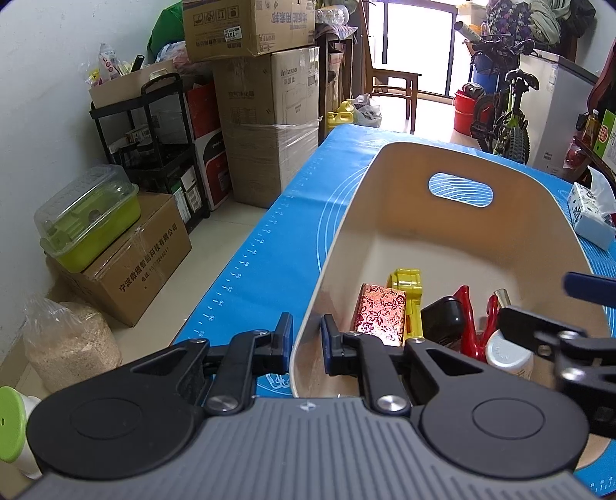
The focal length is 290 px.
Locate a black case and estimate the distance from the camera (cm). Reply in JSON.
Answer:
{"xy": [442, 315], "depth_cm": 21.6}

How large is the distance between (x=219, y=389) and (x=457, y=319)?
0.667 ft

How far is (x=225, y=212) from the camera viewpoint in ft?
3.713

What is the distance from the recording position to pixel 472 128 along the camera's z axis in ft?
4.895

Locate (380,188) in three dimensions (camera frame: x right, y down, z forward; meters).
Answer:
(0.073, -0.066, 0.287)

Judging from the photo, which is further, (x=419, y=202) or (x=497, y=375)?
(x=419, y=202)

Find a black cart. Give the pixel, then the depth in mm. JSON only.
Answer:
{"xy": [153, 134], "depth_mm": 747}

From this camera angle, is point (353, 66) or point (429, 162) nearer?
point (429, 162)

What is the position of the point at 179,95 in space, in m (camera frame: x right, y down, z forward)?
(-0.431, -0.517, 0.776)

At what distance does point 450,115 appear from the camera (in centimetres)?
215.8

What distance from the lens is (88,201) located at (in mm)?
608

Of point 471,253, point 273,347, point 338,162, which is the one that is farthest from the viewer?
point 338,162

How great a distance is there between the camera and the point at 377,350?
8.7cm

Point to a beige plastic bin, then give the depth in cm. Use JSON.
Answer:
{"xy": [389, 192], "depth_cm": 31.3}

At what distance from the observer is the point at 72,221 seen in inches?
22.92

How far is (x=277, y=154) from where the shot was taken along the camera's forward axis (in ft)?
3.139

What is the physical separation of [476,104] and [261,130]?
52.16 inches

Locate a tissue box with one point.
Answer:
(589, 215)

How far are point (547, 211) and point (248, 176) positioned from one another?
101.0cm

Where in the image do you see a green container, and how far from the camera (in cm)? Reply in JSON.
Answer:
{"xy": [89, 223], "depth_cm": 61.5}

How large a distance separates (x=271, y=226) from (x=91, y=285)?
61.4 cm

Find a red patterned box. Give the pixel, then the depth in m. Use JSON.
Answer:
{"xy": [380, 314], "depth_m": 0.200}

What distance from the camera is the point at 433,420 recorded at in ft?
0.164
